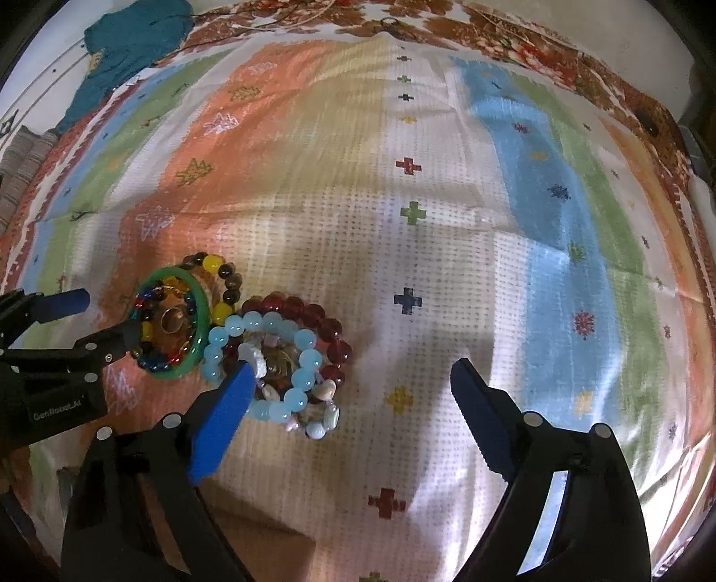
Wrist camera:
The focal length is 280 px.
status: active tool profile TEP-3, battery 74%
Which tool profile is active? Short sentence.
The active tool profile is TEP-3.
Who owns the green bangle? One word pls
Unknown
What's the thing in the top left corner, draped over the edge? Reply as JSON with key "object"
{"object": "teal cloth"}
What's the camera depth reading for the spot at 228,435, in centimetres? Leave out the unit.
8.1
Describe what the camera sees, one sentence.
Black gripper fingers with blue pads are over a multicoloured striped cloth, with a pile of beaded bracelets and a green bangle on the left.
